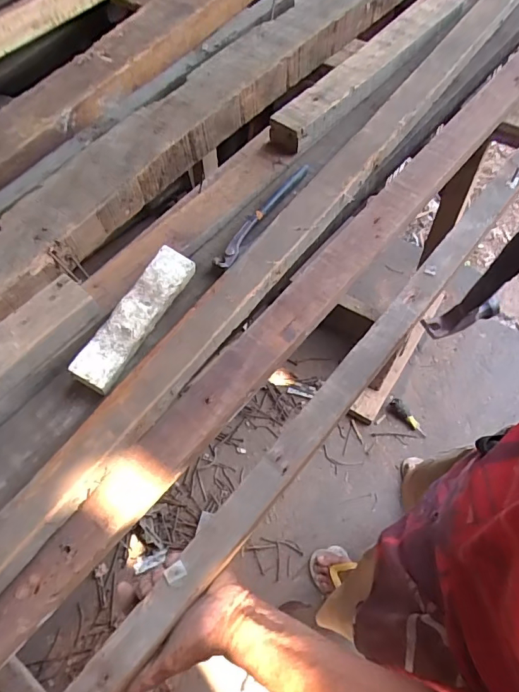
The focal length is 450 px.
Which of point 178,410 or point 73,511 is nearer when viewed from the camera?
point 73,511

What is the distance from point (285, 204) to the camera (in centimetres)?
65.1

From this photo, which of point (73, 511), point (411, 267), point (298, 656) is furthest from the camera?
point (411, 267)

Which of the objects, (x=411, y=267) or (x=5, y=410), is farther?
(x=411, y=267)

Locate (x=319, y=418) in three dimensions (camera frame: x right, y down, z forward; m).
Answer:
(0.066, 0.081, 0.506)

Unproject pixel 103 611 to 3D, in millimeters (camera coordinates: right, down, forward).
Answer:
(-390, 666, 1140)

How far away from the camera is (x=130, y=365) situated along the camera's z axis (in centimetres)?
55.5

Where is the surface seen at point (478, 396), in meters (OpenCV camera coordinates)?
(0.662, 0.153, 1.372)

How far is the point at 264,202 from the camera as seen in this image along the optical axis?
0.663 meters

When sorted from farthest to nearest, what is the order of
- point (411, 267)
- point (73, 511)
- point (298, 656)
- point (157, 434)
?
point (411, 267)
point (157, 434)
point (73, 511)
point (298, 656)

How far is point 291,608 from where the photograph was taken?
1.130 m

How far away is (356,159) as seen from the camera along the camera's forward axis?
25.88 inches

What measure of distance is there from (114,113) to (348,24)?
1.602 feet

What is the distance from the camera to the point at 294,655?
397mm

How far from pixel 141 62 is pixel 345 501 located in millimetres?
1125

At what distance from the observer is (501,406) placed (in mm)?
1344

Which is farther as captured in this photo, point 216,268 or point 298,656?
point 216,268

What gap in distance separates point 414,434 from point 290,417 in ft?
1.209

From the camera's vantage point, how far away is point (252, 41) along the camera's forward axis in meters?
0.790

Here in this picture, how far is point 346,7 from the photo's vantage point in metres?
0.850

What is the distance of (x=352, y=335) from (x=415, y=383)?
9.81 inches

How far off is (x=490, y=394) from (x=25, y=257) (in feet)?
4.259

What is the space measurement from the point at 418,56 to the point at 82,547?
887mm
